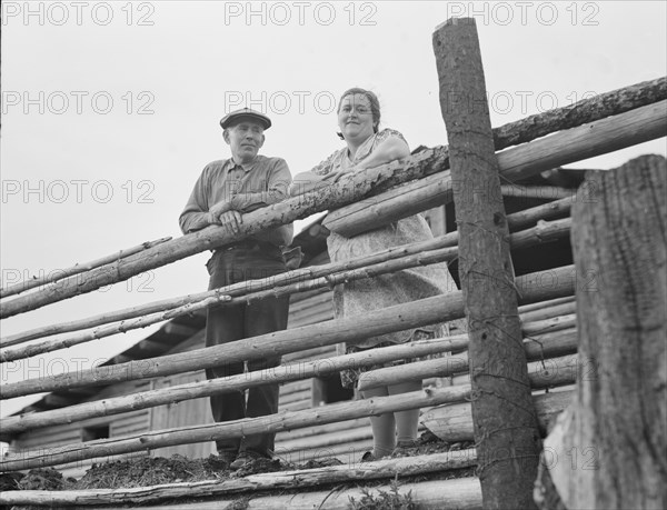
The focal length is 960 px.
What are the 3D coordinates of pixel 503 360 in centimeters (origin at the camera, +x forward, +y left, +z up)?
(354, -63, -39)

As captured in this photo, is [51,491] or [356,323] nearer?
[356,323]

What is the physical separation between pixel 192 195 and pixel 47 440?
37.5 feet

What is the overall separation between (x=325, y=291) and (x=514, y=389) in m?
7.43

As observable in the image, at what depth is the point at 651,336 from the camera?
2426mm

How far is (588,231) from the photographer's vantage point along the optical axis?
8.49 ft

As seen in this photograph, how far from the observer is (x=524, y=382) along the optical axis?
139 inches

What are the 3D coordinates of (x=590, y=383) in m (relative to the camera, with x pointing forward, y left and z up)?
(2.49, -0.67, -0.33)

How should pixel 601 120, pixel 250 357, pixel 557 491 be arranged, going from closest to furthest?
pixel 557 491, pixel 601 120, pixel 250 357

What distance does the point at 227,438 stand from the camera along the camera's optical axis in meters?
4.70

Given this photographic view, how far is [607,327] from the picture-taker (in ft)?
8.13

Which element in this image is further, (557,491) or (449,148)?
(449,148)

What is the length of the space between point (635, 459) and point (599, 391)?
0.63 ft

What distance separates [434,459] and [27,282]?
349cm

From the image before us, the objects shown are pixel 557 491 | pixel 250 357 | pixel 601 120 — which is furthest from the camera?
pixel 250 357

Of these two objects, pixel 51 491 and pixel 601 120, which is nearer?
pixel 601 120

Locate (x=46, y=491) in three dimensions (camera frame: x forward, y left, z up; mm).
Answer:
(5074, 1520, -1253)

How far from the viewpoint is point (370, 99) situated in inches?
210

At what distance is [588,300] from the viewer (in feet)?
8.34

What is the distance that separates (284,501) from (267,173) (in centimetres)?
215

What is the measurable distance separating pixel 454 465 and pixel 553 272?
847 mm

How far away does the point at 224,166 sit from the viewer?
5758mm

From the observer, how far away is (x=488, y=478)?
3.37 meters
